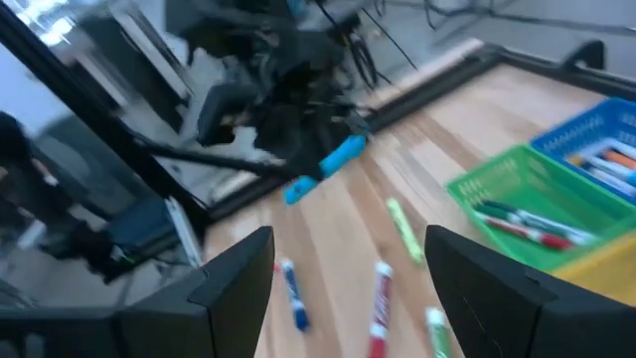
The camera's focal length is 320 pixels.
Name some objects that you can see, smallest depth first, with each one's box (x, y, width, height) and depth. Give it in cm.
1. yellow plastic bin: [552, 231, 84, 75]; 27.5 cm
2. green marker: [425, 307, 26, 51]; 33.4 cm
3. red marker: [476, 213, 96, 38]; 34.2 cm
4. red marker: [369, 262, 24, 96]; 36.0 cm
5. blue plastic bin: [531, 98, 105, 107]; 38.4 cm
6. green plastic bin: [447, 145, 189, 126]; 41.0 cm
7. green marker: [387, 198, 36, 67]; 42.3 cm
8. blue marker: [280, 260, 29, 72]; 49.2 cm

